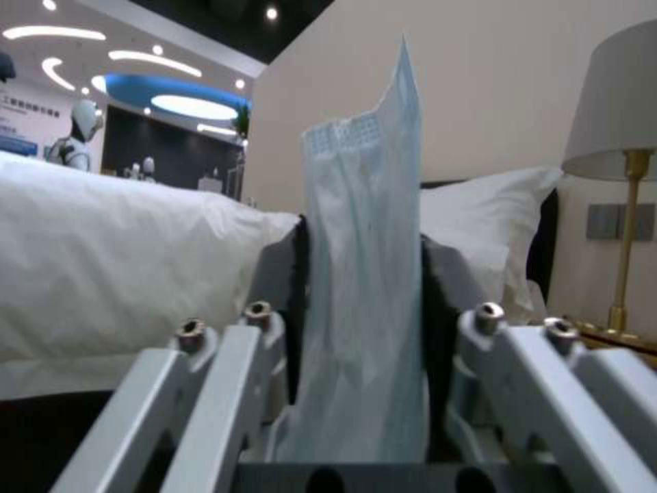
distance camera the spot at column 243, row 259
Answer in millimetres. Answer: 574 mm
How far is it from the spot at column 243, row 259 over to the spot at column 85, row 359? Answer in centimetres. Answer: 24.5 cm
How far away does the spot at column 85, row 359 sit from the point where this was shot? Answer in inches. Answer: 18.0 in
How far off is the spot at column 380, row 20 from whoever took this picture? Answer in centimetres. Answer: 222.0 cm
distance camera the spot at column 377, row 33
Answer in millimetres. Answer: 2239 mm
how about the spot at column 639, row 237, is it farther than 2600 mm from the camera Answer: Nope
